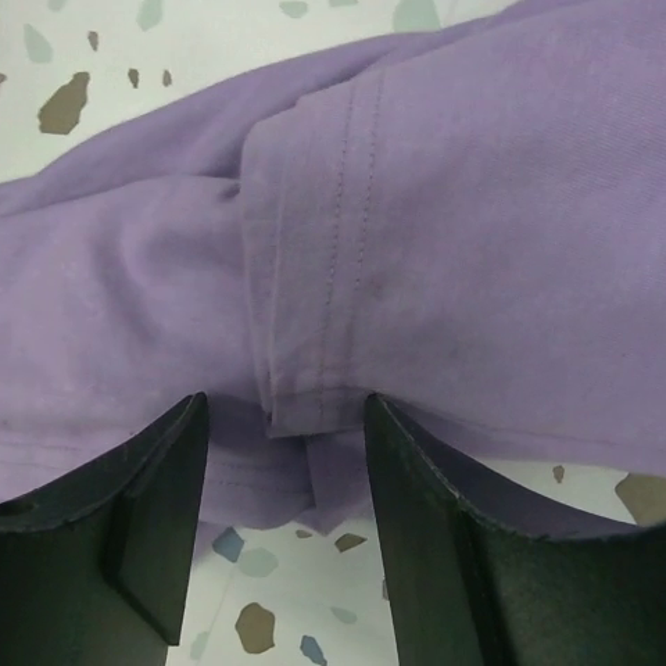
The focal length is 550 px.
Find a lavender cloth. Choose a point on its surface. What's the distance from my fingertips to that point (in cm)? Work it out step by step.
Where the fingertips would meet: at (284, 407), depth ≈ 14.9 cm
Lavender cloth: at (459, 221), depth ≈ 12.3 cm
Ahead = object depth − fingertip depth = 12.3 − 14.9 = -2.6 cm
Right of the fingertips ≈ 4.0 cm
Down from the fingertips ≈ -4.5 cm
Total distance = √(ahead² + right² + down²) = √((-2.6)² + 4.0² + (-4.5)²) = 6.6 cm
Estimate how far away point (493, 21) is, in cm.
12.9
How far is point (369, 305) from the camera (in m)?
0.129
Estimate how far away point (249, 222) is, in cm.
13.1
